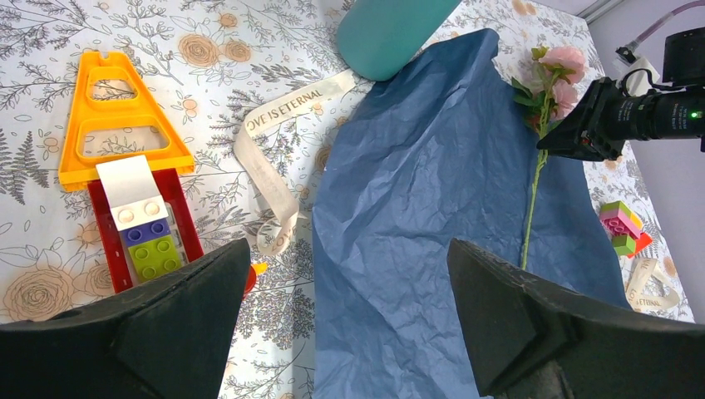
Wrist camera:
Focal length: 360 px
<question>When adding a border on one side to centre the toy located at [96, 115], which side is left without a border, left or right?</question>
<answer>right</answer>
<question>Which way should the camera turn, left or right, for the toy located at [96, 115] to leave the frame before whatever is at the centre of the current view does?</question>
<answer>right</answer>
